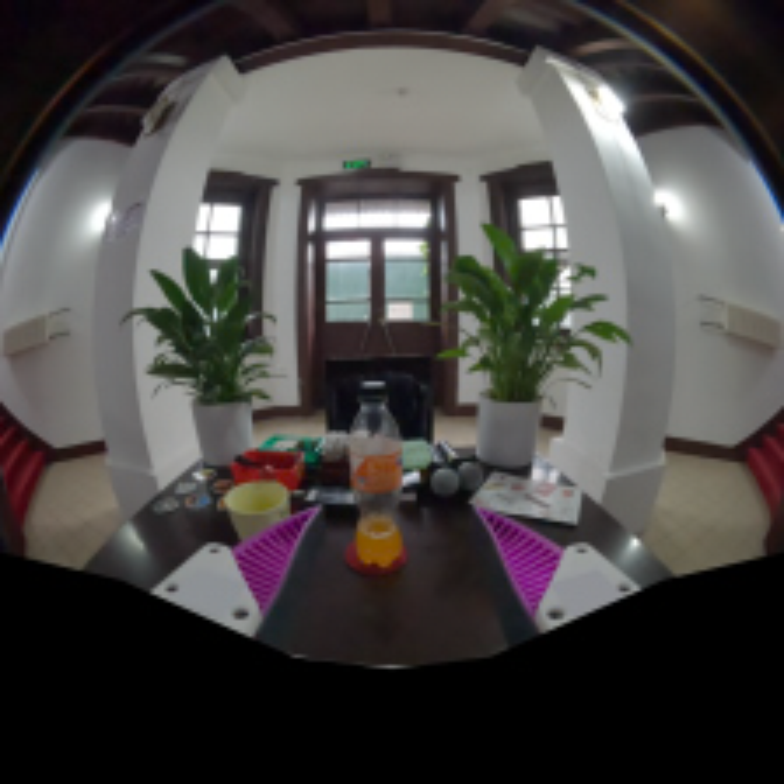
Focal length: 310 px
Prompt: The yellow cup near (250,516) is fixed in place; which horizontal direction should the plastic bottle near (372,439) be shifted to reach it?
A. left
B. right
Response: A

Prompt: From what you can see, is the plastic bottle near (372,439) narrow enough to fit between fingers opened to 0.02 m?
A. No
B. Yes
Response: A

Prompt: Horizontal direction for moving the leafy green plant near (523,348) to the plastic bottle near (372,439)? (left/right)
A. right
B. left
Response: B

